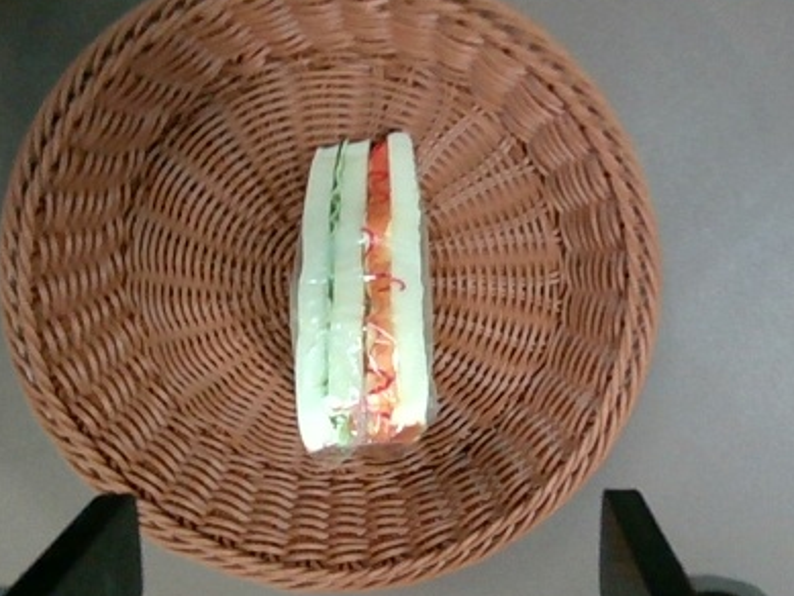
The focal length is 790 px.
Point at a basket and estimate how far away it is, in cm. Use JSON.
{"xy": [123, 356], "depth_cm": 39.1}
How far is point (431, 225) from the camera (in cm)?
38.6
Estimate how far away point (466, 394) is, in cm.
40.5
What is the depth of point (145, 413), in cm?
39.1
